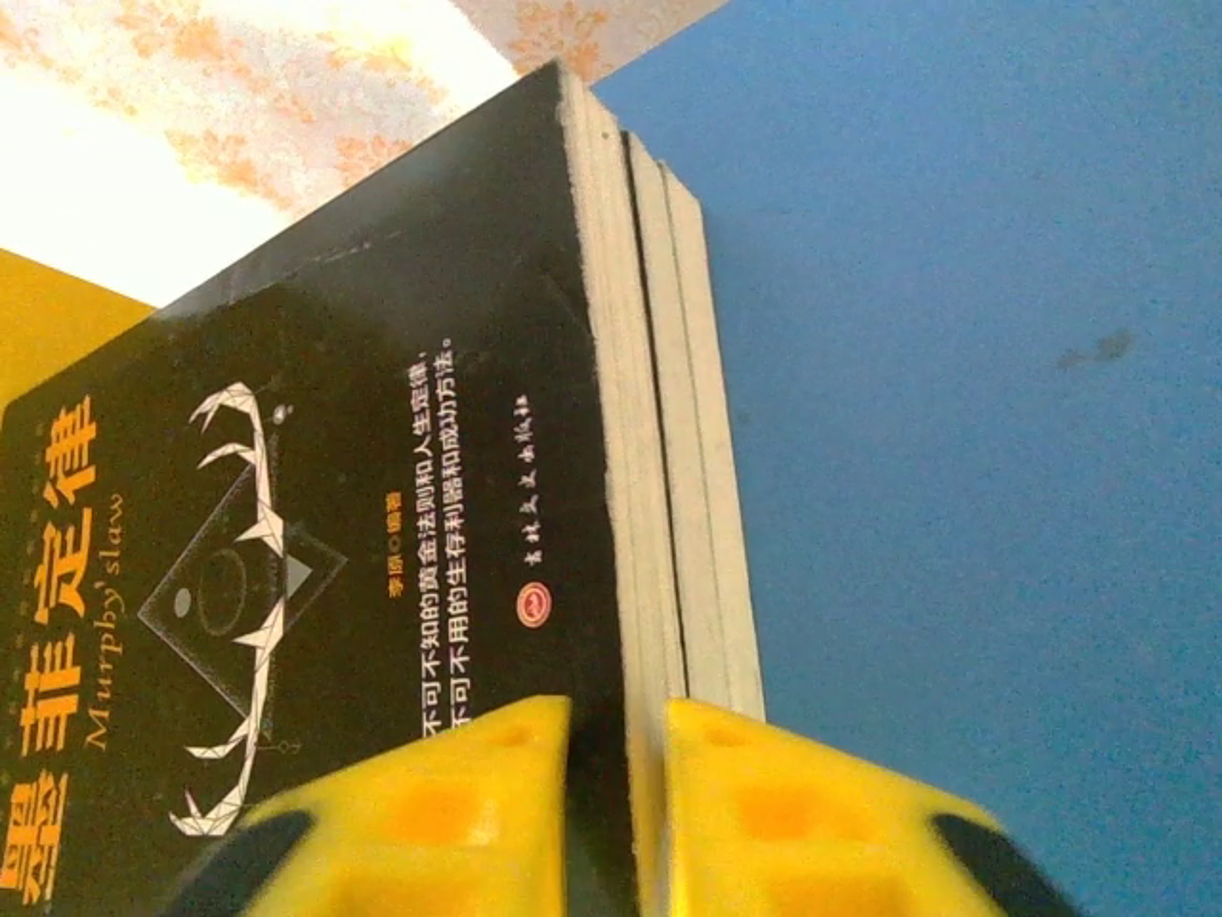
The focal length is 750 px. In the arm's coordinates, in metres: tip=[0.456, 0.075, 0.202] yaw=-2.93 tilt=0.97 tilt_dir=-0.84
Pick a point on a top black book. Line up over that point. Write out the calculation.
Top black book: at (327, 575)
Spot straight below the gripper: (621, 733)
Gap right in the image ~ -0.056 m
Gap up in the image ~ 0.024 m
Image right, in the arm's axes = (cos(yaw), sin(yaw)) = (cos(-2.93), sin(-2.93)) = (-0.978, -0.210)
Image up, in the arm's axes = (-sin(yaw), cos(yaw)) = (0.210, -0.978)
Move = gap right * image right + gap up * image up = -0.056 * (-0.978, -0.210) + 0.024 * (0.210, -0.978) = (0.060, -0.012) m
Target = tip + move = (0.456, 0.075) + (0.060, -0.012) = (0.516, 0.063) m
Length of the move = sqrt(0.060**2 + (-0.012)**2) = 0.061 m
Lined up to begin with (within 0.02 m)? 0.061 >= 0.02, so no
